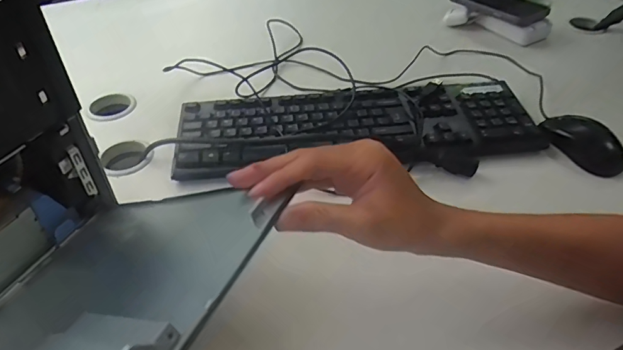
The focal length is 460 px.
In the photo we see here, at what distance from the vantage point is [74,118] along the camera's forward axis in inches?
16.28

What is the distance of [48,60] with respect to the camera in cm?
37.4

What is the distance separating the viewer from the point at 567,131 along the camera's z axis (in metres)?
0.547

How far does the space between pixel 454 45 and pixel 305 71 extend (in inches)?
14.13

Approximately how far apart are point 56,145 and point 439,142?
0.403 m

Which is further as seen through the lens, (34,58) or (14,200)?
(14,200)

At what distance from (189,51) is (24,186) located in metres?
0.651

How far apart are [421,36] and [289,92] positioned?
0.558m

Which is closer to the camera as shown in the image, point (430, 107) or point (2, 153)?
point (2, 153)

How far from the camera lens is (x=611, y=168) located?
523 millimetres

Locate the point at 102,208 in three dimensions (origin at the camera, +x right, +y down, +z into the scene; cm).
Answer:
(-21.5, 3.5, 47.4)

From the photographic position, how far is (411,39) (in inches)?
45.83

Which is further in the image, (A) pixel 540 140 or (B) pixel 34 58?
(A) pixel 540 140

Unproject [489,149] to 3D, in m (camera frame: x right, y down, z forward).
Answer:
(0.213, -0.030, 0.549)

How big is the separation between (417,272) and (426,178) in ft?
0.526

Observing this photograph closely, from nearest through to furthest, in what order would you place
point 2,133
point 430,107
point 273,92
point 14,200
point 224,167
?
point 2,133 < point 14,200 < point 224,167 < point 430,107 < point 273,92

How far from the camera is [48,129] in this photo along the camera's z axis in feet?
1.310

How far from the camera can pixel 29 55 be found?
35.9 cm

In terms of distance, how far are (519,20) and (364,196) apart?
1.987ft

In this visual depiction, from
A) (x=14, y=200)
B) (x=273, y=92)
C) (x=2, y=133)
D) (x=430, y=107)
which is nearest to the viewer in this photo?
(x=2, y=133)

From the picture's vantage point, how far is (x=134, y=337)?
246mm

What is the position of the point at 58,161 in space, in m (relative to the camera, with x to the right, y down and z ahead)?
(-0.230, -0.012, 0.418)

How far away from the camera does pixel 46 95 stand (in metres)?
0.381
